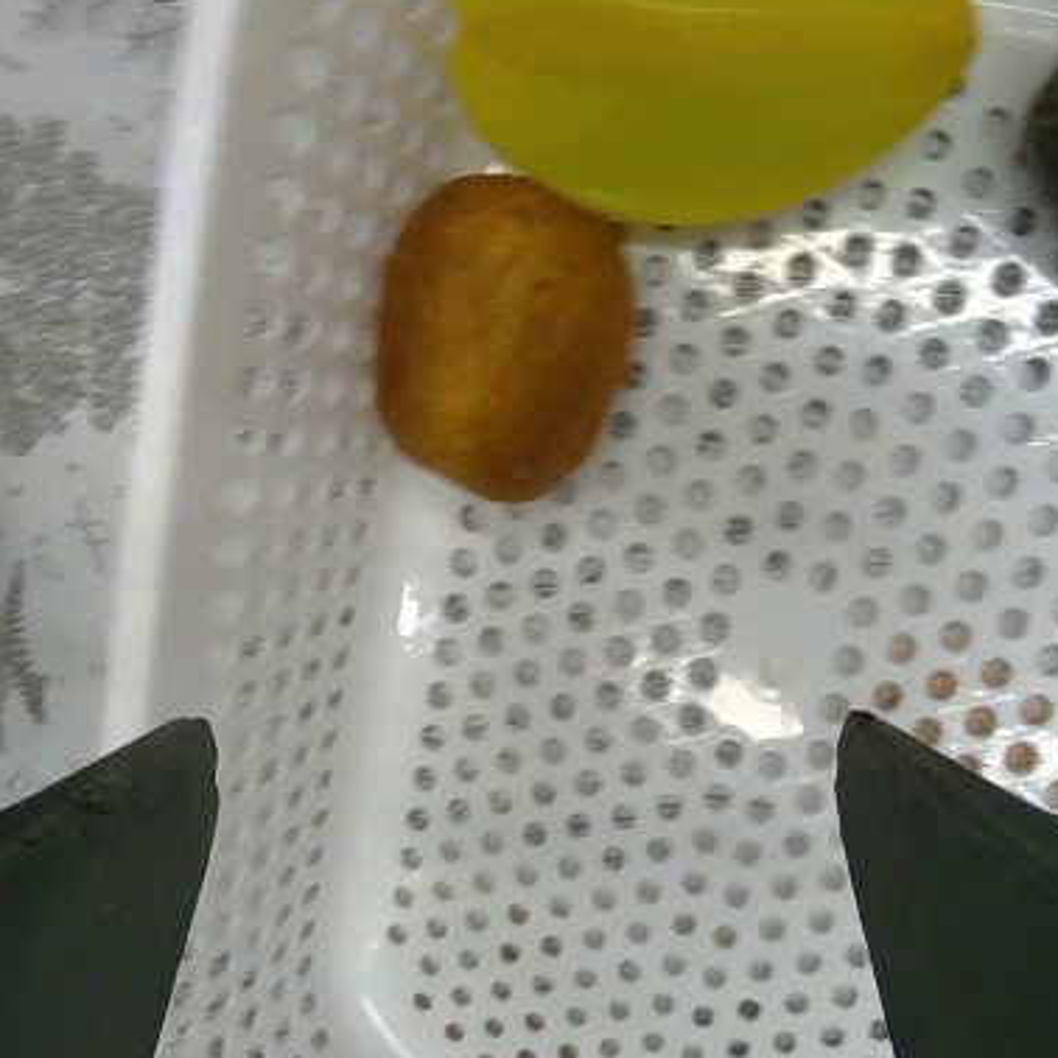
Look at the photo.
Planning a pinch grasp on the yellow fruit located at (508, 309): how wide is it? I'd say 5.2 centimeters.
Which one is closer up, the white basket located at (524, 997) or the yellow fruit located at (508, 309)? The yellow fruit is closer to the camera.
